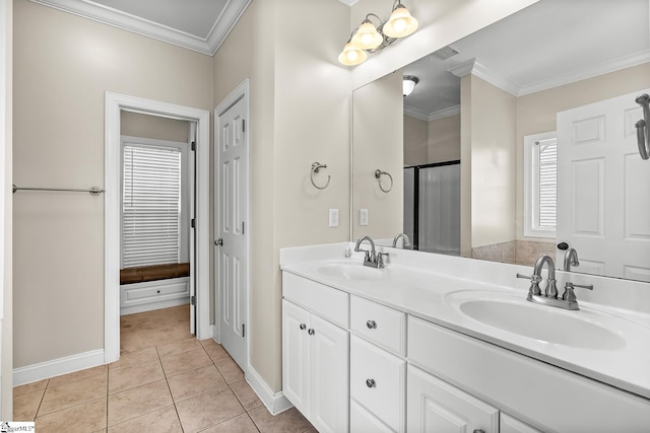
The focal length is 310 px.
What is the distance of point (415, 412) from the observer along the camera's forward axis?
1.04 meters

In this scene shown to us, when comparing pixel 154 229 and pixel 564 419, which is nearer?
pixel 564 419

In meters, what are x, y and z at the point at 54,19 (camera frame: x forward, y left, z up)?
(2.21, 1.96, 1.43)

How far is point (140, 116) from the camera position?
12.3 ft

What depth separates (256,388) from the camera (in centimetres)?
202

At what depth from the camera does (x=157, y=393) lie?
6.56 ft

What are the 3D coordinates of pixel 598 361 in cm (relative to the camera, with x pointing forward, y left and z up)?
(70, -62, -33)

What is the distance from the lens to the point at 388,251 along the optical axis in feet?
6.27

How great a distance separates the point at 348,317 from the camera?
1346 millimetres

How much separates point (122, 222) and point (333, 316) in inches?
135

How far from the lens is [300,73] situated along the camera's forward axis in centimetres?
191

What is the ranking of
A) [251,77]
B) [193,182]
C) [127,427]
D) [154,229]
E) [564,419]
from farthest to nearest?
[154,229] → [193,182] → [251,77] → [127,427] → [564,419]

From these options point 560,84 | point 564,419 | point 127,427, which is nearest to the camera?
point 564,419

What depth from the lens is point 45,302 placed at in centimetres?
221

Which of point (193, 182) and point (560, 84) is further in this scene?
point (193, 182)

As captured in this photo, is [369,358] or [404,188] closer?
[369,358]

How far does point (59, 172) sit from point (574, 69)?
310 centimetres

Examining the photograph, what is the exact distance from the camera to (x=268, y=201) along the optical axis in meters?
1.86

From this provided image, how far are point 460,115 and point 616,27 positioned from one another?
0.62 m

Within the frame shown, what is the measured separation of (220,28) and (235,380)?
2.74 m

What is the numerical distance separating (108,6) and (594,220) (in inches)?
130

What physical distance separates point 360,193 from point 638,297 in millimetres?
1428

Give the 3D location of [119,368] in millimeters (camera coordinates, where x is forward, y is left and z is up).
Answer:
(2322, 1563, -1158)
